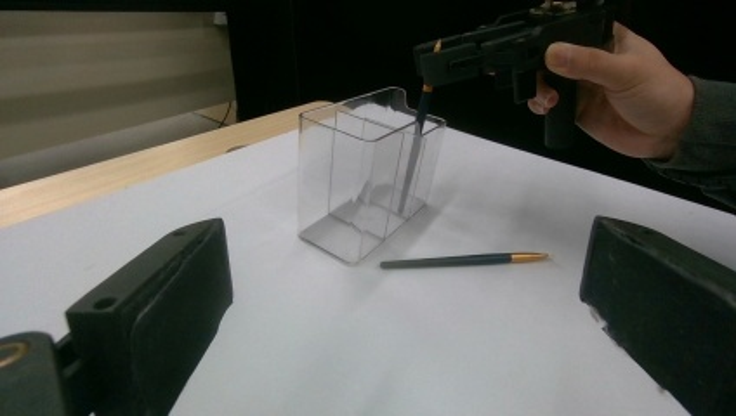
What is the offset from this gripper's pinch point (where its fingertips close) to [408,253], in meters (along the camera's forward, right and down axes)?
(0.190, 0.023, 0.029)

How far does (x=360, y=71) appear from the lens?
1247 mm

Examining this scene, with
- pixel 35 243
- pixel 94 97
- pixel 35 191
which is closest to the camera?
pixel 35 243

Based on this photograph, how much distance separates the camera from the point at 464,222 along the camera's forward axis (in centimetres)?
35.3

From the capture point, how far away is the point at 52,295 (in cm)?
22.8

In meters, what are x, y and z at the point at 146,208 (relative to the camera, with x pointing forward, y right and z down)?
(0.312, -0.185, 0.001)

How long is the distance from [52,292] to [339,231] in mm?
182

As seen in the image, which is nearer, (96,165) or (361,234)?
(361,234)

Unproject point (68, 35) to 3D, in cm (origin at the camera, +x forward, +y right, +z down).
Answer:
(116.0, -93.0, -53.7)

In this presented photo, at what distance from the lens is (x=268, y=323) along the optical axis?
0.754 feet

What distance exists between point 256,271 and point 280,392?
95 millimetres

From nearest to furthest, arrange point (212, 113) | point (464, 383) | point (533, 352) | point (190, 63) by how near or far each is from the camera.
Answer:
point (464, 383) < point (533, 352) < point (190, 63) < point (212, 113)

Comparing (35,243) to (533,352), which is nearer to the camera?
(533,352)

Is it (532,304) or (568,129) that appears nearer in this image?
(532,304)

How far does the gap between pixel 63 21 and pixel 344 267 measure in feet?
4.56

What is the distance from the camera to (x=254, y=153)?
42.2 cm

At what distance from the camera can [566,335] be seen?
0.817ft

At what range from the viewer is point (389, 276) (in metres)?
0.28

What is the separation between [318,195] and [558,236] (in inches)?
9.06

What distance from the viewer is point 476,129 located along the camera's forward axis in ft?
3.31

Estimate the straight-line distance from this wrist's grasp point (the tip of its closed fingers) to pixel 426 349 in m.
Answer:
0.14

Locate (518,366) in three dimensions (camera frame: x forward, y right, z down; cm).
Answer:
(22.5, 9.0, 9.5)

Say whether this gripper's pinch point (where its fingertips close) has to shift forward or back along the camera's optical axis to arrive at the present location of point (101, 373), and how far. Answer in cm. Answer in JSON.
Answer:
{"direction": "back", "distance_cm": 5.4}

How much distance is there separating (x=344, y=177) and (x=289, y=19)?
129.0 cm

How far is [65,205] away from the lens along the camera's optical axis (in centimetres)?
33.8

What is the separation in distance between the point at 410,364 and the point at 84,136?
5.007ft

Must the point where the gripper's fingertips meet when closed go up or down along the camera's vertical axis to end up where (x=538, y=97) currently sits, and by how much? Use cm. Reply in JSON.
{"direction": "up", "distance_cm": 9.3}
